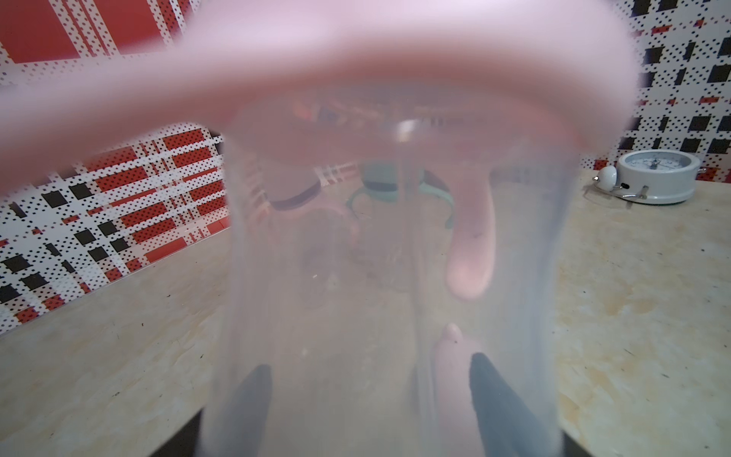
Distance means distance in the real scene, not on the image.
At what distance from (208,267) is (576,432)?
46.9 centimetres

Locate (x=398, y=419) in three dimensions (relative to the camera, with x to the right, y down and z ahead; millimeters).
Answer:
(21, 131, 185)

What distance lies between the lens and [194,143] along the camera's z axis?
0.511 meters

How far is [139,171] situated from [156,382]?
14.88 inches

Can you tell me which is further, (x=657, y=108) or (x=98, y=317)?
(x=657, y=108)

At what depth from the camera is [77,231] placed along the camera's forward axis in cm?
42.8

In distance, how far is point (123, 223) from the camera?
467 millimetres

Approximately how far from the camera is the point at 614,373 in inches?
7.55

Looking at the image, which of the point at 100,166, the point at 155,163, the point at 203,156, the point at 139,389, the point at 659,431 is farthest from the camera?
the point at 203,156

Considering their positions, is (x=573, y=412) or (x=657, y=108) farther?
(x=657, y=108)

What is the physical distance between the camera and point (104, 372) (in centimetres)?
27.3

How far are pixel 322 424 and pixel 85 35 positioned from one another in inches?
23.21

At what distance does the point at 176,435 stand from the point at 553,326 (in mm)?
276

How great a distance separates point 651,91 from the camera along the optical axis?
434mm

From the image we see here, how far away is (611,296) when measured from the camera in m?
0.246

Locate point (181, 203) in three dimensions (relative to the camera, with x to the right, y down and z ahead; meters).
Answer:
(-0.383, -0.044, 0.522)

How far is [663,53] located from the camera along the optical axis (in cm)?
40.9
